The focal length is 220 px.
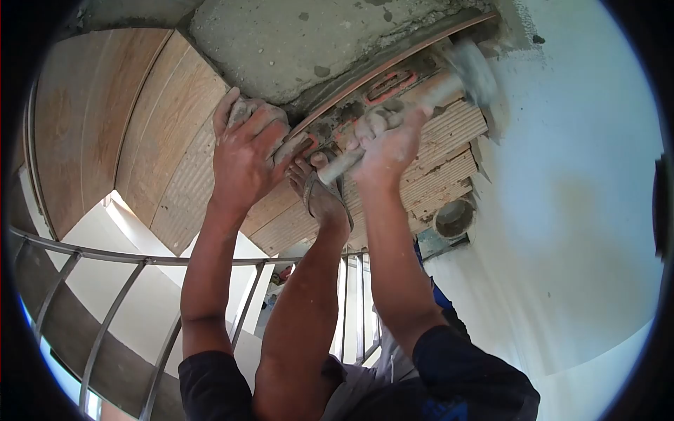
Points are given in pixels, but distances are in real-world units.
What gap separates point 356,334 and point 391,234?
76.4 cm

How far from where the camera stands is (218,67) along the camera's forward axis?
210 mm

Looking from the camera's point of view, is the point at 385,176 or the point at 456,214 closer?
the point at 385,176

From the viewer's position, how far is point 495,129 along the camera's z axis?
37.5 centimetres

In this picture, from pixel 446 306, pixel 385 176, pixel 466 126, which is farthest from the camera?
pixel 446 306

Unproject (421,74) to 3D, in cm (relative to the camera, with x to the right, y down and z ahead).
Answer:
(15.8, -26.4, 34.4)

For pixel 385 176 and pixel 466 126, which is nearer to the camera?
pixel 385 176

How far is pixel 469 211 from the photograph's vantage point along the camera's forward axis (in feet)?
3.969

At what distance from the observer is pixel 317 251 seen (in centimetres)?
41.3

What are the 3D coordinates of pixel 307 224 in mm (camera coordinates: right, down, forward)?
(-94, 43, 601)

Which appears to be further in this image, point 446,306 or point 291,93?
point 446,306

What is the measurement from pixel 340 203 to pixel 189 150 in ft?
1.073

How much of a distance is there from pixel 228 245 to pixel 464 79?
39.3 centimetres

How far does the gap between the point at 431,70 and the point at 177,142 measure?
472 mm

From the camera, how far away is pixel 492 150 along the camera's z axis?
1.535ft

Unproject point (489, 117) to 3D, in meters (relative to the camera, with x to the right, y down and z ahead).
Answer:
(0.333, -0.205, 0.368)

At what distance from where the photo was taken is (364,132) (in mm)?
252

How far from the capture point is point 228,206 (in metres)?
0.238

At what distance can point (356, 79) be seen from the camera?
24.2cm

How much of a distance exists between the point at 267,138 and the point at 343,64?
0.130 m

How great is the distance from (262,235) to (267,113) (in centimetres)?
49.9

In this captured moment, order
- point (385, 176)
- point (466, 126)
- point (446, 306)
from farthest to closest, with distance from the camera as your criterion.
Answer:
point (446, 306) → point (466, 126) → point (385, 176)

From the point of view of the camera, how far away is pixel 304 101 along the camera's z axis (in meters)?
0.262
